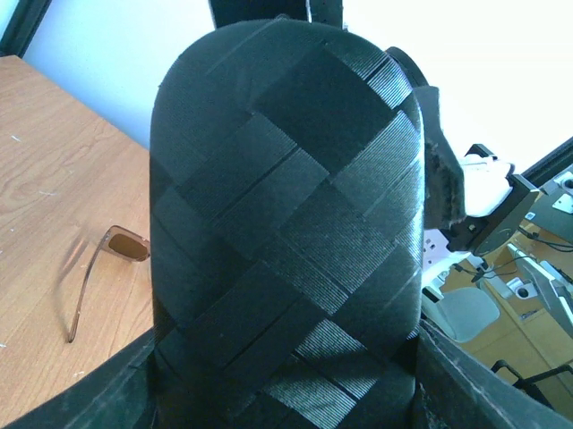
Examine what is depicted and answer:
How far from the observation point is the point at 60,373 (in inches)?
12.78

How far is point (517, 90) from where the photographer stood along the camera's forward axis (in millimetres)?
696

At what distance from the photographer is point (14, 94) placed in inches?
20.51

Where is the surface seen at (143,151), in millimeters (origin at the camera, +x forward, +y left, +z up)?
(663, 265, 122)

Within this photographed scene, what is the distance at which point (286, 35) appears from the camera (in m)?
0.073

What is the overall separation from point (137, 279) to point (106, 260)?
4.6 cm

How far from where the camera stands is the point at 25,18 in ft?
2.081

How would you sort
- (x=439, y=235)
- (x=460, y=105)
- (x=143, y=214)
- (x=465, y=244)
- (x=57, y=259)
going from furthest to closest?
(x=460, y=105) → (x=143, y=214) → (x=439, y=235) → (x=465, y=244) → (x=57, y=259)

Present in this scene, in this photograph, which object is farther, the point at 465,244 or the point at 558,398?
the point at 558,398

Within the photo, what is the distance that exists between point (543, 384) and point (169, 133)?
3107mm

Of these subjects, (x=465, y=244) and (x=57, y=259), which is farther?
(x=465, y=244)

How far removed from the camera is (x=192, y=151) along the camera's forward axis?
7.2cm

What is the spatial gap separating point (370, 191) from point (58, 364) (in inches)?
14.72

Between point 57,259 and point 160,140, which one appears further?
point 57,259

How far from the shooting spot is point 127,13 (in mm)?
655

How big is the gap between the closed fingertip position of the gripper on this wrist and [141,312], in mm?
387

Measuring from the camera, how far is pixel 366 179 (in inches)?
2.89

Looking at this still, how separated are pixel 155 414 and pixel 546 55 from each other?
0.866m

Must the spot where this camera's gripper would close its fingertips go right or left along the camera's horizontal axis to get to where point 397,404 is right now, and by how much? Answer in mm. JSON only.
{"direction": "right", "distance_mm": 25}

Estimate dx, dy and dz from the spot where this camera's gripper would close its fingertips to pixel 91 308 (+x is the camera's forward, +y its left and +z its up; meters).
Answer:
(0.292, 0.215, -0.069)

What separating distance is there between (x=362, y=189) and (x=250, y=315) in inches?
1.38

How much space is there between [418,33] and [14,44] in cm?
75.5

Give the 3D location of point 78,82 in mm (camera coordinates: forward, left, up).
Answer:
(714, 423, 274)

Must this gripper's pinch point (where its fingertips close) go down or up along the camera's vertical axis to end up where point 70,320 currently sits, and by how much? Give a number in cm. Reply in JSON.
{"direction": "down", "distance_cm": 7.5}

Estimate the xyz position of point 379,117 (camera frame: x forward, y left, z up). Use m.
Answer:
(0.073, -0.020, 0.021)

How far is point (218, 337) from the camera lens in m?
0.073

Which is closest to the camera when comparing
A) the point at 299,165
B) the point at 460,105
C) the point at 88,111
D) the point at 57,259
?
the point at 299,165
